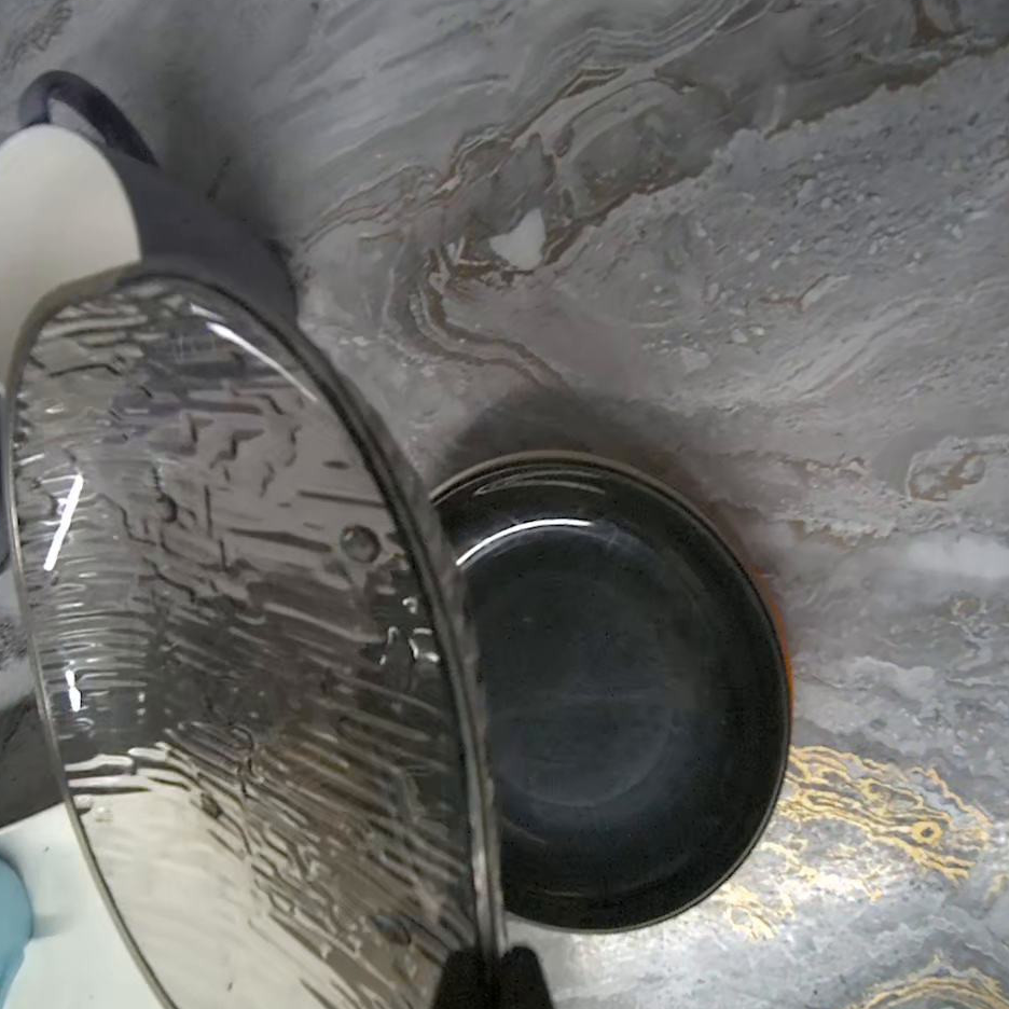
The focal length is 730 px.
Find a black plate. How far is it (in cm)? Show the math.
Location: (638, 683)
Endpoints: (589, 458), (669, 915)
Span in pixels = sqrt((669 - 589)**2 + (915 - 458)**2) = 464 px
Physical span ~ 14.6 cm
Distance from the camera = focal length * physical span / span in pixels = 730 * 14.6 / 464 = 23.0 cm
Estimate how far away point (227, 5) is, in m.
0.30
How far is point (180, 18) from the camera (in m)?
0.31
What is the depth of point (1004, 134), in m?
0.21
